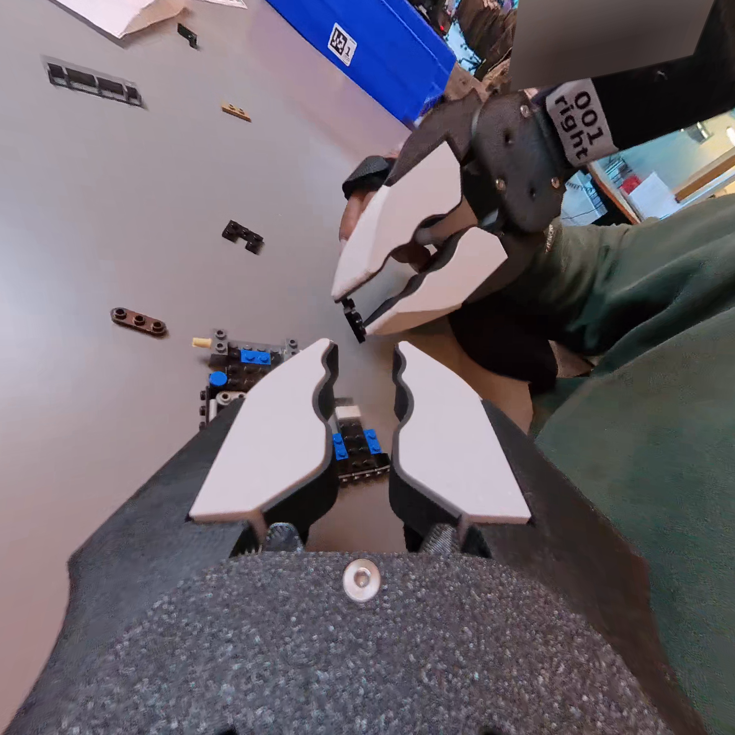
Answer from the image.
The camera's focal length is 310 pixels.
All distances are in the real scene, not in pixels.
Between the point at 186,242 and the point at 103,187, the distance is 5 cm.
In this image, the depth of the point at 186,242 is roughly 19 cm.
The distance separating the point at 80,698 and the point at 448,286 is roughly 17 cm.
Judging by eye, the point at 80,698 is 4 cm from the camera.
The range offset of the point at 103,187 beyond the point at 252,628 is 14 cm.
